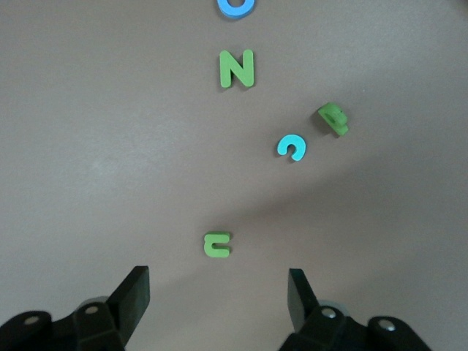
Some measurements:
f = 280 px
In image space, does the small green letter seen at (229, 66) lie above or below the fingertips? above
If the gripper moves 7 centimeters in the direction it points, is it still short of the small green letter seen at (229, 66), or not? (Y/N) Y
